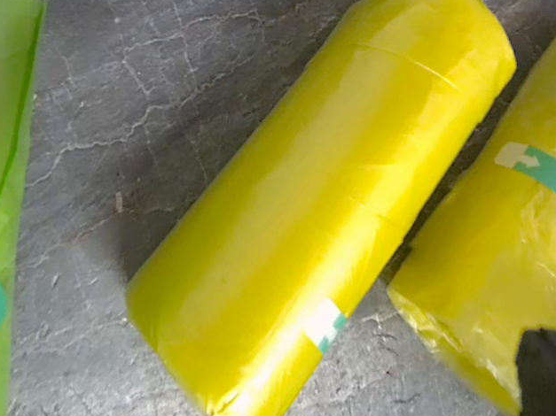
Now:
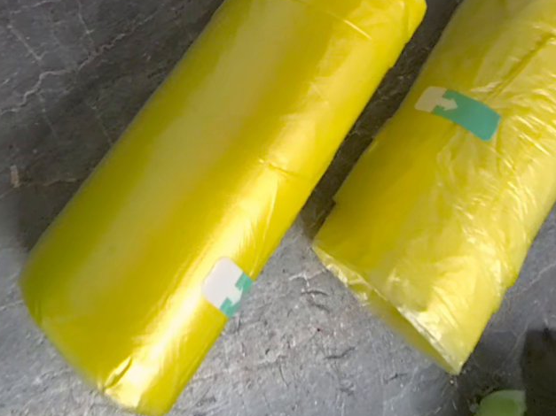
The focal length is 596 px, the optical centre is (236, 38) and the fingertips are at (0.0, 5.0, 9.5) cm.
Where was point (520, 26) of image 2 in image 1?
out of view
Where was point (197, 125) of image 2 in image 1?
[301, 168]
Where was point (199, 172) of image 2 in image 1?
[300, 213]
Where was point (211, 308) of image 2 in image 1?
[310, 344]
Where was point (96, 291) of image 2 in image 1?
[204, 319]
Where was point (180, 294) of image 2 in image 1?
[284, 328]
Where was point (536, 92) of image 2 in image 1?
out of view
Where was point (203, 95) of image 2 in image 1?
[307, 139]
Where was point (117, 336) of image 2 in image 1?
[224, 364]
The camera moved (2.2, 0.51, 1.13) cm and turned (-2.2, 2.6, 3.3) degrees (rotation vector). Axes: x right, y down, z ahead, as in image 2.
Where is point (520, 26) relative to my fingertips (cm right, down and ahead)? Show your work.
Same point in image 1: out of view, so can't triangulate
Depth by eye ≈ 19.6 cm
Right of the camera = (x - centre x) * depth / focal length = (520 - 236) * 19.6 / 596 = 9.3 cm
Down from the camera = (y - centre y) * depth / focal length = (26 - 38) * 19.6 / 596 = -0.4 cm
Offset = (right, down, depth) - fingertips = (9.3, -0.4, 19.6) - (0.0, 5.0, 9.5) = (9.3, -5.4, 10.1) cm
If I closed now, would that point be between the fingertips? no
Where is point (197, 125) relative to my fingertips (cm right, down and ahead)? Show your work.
Same point in image 1: (301, 168)
Lens distortion: small
With the camera's turn undone = (301, 168) rotated by (2.2, -2.6, -3.3) degrees = (280, 141)
Disparity in x = 280 - 197 = 83 px
Pixels from centre = 280 - 236 = 44 px
Depth = (focal length * move right - pixels from centre * move ahead) / disparity = (596 * 2.2 - 44 * 1.13) / 83 = (1311.2 - 49.72) / 83 = 1261.48 / 83 = 15.2 cm
Right of the camera = (x - centre x) * depth / focal length = (197 - 236) * 15.2 / 596 = -1.0 cm
Down from the camera = (y - centre y) * depth / focal length = (125 - 38) * 15.2 / 596 = 2.2 cm
Offset = (right, down, depth) - fingertips = (-1.0, 2.2, 15.2) - (0.0, 5.0, 9.5) = (-1.0, -2.8, 5.7) cm
If I closed now, would that point be between the fingertips? no
